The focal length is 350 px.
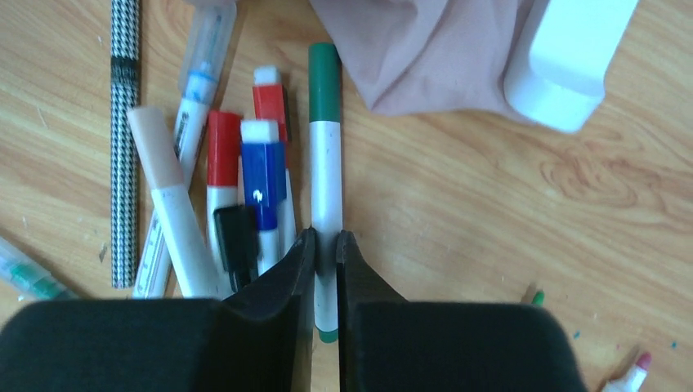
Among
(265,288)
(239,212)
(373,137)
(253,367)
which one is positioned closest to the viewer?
(253,367)

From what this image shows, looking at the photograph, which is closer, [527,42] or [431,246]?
[527,42]

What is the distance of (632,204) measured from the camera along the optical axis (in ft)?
0.51

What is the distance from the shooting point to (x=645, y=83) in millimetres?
149

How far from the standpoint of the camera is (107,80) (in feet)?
0.48

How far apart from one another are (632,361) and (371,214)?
14.0 centimetres

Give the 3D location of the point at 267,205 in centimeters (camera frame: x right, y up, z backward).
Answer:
(-2.8, -0.4, -13.1)

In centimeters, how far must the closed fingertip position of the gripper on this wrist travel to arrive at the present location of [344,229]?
0.9

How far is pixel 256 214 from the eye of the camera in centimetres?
13.2

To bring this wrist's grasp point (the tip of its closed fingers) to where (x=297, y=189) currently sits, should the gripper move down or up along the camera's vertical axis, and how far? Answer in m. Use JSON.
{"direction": "up", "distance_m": 0.022}

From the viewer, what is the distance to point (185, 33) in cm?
14.4

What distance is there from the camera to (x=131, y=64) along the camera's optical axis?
14.1cm

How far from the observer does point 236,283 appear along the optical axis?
13.5cm

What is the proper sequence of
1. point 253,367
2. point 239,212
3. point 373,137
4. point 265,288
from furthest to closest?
point 373,137 > point 239,212 > point 265,288 > point 253,367

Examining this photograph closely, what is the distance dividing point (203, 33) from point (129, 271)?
0.10m

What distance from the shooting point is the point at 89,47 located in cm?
14.4

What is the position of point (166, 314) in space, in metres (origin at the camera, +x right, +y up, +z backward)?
(-0.017, -0.011, -0.033)

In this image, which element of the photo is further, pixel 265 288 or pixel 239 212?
pixel 239 212

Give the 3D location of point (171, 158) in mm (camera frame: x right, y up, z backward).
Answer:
(-65, 13, -133)

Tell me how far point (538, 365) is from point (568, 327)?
16.2cm

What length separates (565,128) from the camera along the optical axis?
0.405ft

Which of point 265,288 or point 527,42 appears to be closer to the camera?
point 265,288

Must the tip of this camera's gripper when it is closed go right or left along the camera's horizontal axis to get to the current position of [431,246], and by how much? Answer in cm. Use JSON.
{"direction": "right", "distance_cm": 4.5}

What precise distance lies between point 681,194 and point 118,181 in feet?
0.80

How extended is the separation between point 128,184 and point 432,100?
0.424 ft

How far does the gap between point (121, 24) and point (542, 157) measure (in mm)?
182

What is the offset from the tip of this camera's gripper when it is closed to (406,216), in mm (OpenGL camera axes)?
(33, 10, -4)
